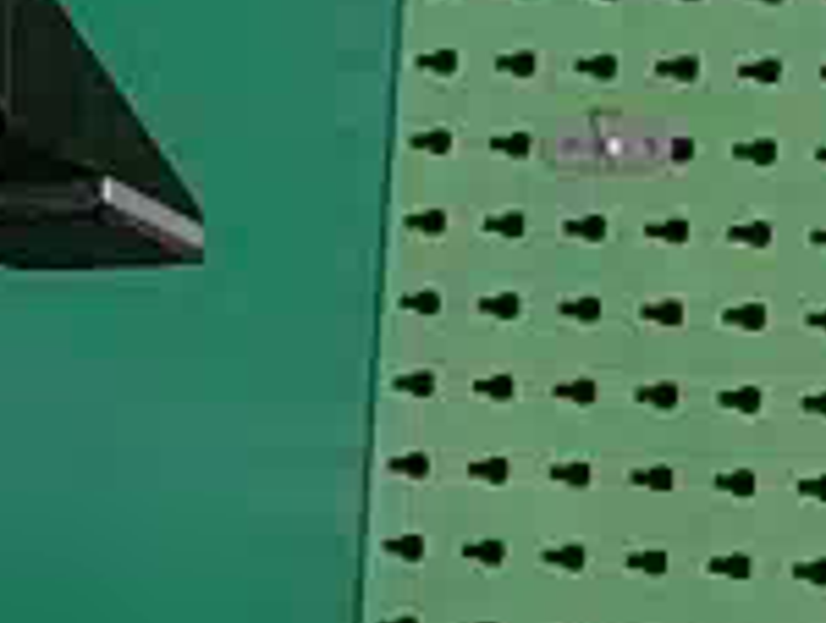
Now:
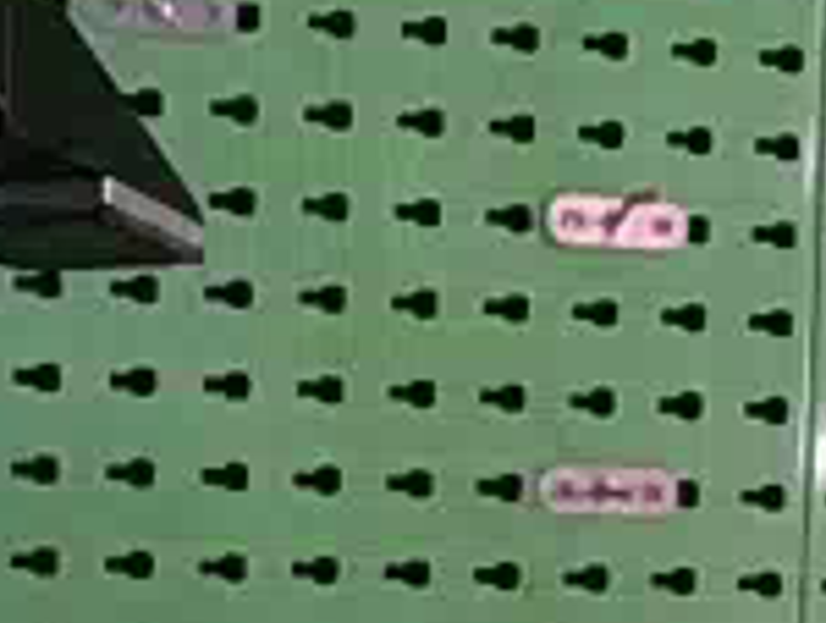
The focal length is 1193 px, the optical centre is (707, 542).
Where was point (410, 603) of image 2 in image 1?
out of view
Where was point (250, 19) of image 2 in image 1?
[683, 152]
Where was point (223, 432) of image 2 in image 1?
[646, 521]
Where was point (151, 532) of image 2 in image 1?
[579, 611]
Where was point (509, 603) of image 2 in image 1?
out of view
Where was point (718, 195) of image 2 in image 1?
out of view
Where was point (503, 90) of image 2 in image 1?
out of view
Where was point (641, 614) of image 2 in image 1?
out of view
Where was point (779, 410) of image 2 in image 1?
out of view
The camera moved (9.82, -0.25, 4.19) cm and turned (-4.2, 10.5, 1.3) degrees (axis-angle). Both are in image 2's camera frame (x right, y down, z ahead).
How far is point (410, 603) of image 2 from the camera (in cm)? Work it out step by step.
In image 1: out of view, so can't triangulate
Estimated depth ≈ 66.1 cm
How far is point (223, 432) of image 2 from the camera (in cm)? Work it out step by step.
In image 1: (646, 521)
Lens distortion: small
Corrected for the turn = (646, 521) rotated by (4.2, -10.5, -1.3) degrees = (420, 435)
Shift in x = 420 − 223 = 197 px
Pixels from centre = 420 − 707 = -287 px
Depth = (focal length × move right − pixels from centre × move ahead) / shift = (1193 × 9.82 − (-287) × 4.19) / 197 = (11715.26 − (-1202.53)) / 197 = 12917.79 / 197 = 65.6 cm
